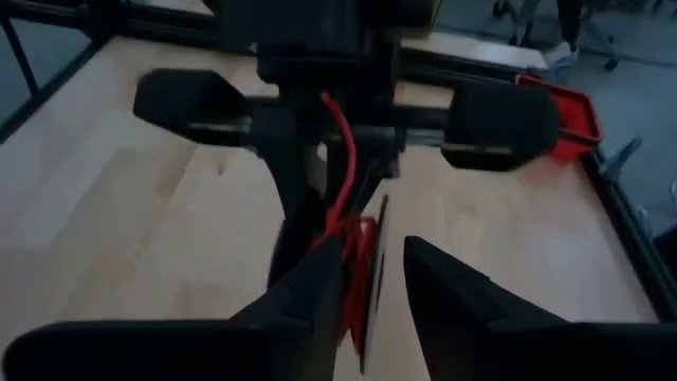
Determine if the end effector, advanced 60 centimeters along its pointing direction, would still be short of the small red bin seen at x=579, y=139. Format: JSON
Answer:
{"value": false}
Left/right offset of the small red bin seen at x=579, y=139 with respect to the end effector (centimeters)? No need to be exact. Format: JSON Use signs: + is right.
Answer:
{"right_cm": 29}
